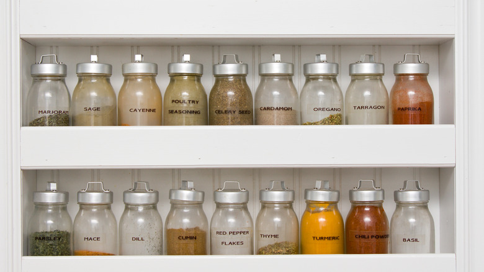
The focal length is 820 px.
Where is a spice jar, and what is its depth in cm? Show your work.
Position in the image: (231, 222)
Opposite edges: (231, 181), (232, 254)
Size in pixels = √((232 - 231)² + (254 - 181)²) = 73 px
Actual size ≈ 9.5 cm
Depth = focal length · actual size / size in pixels = 820 · 9.5 / 73 = 106.7 cm
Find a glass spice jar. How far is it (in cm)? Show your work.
Position in the image: (277, 222)
Opposite edges: (276, 181), (277, 254)
Size in pixels = √((277 - 276)² + (254 - 181)²) = 73 px
Actual size ≈ 9.6 cm
Depth = focal length · actual size / size in pixels = 820 · 9.6 / 73 = 107.8 cm
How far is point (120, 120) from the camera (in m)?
1.087
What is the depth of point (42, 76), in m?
1.088
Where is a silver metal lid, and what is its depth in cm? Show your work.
Position in the image: (411, 193)
Opposite edges: (393, 193), (429, 192)
Size in pixels = √((429 - 393)² + (193 - 192)²) = 36 px
Actual size ≈ 4.7 cm
Depth = focal length · actual size / size in pixels = 820 · 4.7 / 36 = 107.1 cm
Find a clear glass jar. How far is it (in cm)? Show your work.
Position in the image: (50, 224)
Opposite edges: (49, 255), (51, 182)
Size in pixels = √((51 - 49)² + (255 - 182)²) = 73 px
Actual size ≈ 9.6 cm
Depth = focal length · actual size / size in pixels = 820 · 9.6 / 73 = 107.8 cm
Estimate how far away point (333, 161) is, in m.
1.066
